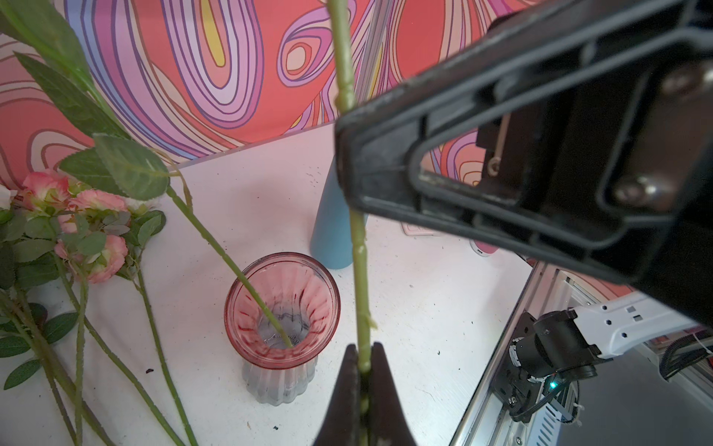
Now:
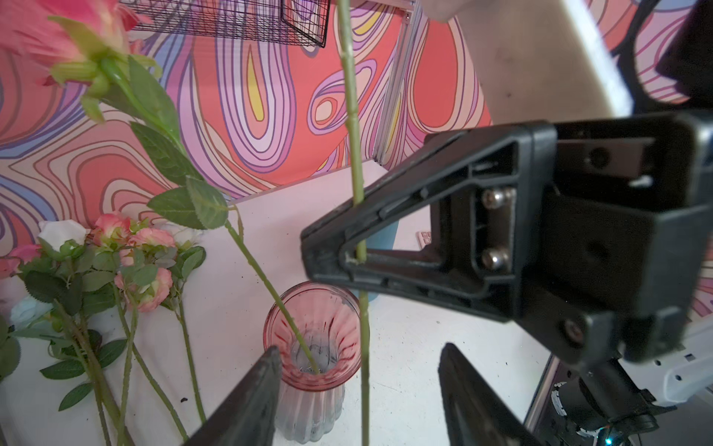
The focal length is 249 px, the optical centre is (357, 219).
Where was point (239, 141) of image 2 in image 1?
[197, 89]
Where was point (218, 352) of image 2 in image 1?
[184, 322]
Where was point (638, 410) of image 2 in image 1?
[584, 362]
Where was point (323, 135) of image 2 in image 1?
[296, 87]
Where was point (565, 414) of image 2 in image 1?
[519, 364]
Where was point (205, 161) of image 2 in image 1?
[157, 112]
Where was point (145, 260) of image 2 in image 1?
[90, 227]
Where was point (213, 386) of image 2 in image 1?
[181, 356]
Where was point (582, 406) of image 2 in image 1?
[534, 357]
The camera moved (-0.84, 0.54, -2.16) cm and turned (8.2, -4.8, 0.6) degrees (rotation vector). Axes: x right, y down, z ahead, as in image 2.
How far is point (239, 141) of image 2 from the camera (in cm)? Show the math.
Match in image 1: (197, 89)
Lens distortion: small, but non-square pixels can throw off triangulation
Depth ≈ 61.6 cm
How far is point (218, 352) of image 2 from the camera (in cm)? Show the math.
Match in image 1: (184, 322)
Lens distortion: small, but non-square pixels can throw off triangulation
Depth ≈ 39.7 cm
